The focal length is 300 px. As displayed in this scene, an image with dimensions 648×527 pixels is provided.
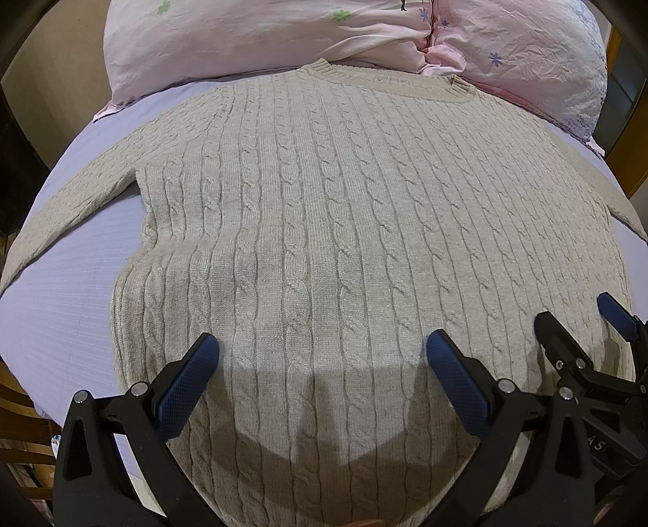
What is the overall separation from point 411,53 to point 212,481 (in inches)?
18.04

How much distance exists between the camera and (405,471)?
3.71 inches

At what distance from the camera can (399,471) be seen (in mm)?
95

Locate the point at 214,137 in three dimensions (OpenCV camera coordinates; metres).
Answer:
(-0.081, -0.105, 0.174)

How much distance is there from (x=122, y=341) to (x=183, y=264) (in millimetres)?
52

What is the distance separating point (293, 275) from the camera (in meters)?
0.126

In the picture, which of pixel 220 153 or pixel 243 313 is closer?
pixel 243 313

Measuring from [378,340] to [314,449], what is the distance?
57 mm

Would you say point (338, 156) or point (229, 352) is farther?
point (338, 156)

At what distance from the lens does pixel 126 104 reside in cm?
28.2

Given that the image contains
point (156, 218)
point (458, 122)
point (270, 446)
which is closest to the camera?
point (270, 446)

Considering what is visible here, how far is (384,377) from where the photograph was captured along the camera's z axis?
11.1cm

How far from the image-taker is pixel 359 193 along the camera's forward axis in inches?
5.90

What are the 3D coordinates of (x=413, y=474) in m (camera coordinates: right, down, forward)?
(0.042, 0.090, 0.093)

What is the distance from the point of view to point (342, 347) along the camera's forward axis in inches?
4.55

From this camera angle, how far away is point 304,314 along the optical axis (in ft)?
0.393

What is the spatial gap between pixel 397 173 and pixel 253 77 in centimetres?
26.0

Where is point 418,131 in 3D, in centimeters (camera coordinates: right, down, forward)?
(8.6, -12.8, 20.4)

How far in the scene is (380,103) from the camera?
0.224 meters

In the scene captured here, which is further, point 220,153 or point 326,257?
point 220,153

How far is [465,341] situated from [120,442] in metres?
0.223

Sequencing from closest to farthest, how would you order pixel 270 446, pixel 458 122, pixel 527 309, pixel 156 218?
pixel 270 446
pixel 527 309
pixel 156 218
pixel 458 122

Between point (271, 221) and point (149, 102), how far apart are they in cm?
34.0
